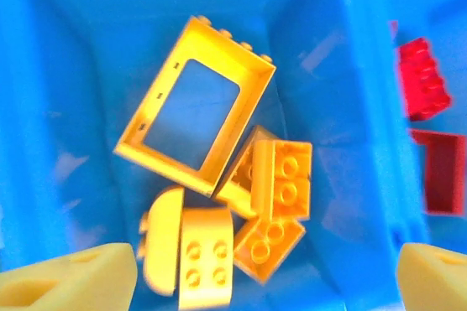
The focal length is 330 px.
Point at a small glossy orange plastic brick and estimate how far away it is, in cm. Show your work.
Position in the image: (263, 242)
Edges: (244, 225), (285, 258)
Apparent span = √((285 − 244)² + (258 − 225)²) = 53 px
Actual span ≈ 3.6 cm
Depth = focal length × actual span ÷ apparent span = 330 × 3.6 ÷ 53 = 22.4 cm
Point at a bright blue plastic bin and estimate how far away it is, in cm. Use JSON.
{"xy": [91, 12], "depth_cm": 18.9}
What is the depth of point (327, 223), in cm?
20.9
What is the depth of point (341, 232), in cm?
19.4
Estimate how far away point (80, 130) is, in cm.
16.8
